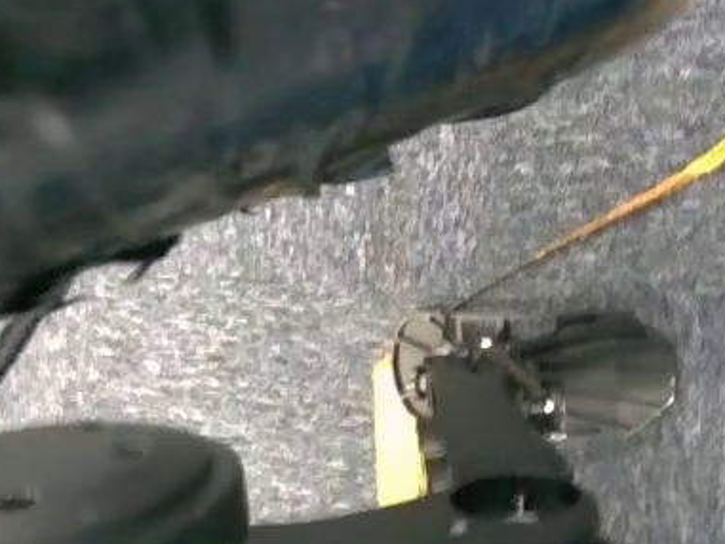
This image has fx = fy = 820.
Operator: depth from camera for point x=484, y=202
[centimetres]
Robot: 39.2
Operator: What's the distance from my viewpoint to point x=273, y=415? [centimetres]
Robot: 47.8
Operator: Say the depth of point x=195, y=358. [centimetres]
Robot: 51.2
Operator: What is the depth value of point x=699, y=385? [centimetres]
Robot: 34.0
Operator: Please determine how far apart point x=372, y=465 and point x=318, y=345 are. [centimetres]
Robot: 7.2
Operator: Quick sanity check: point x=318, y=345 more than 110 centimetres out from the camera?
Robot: No
